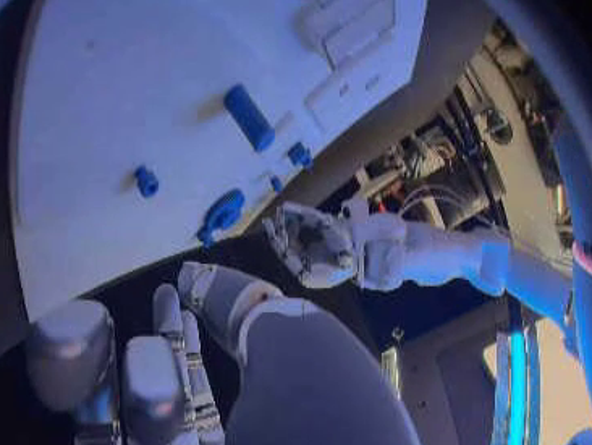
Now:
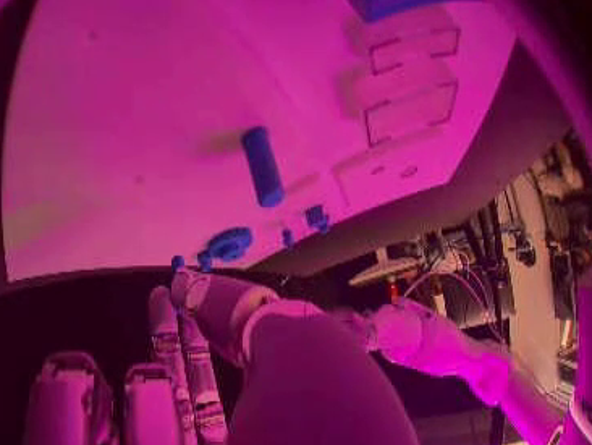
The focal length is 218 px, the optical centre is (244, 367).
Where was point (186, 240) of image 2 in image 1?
[188, 220]
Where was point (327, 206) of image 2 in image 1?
[306, 140]
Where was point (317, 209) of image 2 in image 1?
[298, 147]
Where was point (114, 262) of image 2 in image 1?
[123, 267]
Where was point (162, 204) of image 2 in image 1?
[162, 188]
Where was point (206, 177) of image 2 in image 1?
[198, 147]
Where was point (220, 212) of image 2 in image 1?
[213, 180]
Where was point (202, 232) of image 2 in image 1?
[201, 206]
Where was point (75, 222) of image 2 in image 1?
[85, 233]
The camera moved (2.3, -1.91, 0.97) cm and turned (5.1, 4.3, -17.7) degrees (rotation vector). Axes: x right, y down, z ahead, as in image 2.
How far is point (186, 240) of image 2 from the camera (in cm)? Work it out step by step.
Match in image 1: (188, 220)
Lens distortion: too large to triangulate
Estimated depth ≈ 23.0 cm
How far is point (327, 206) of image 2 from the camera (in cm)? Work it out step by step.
Match in image 1: (306, 140)
Lens distortion: too large to triangulate
Estimated depth ≈ 23.7 cm
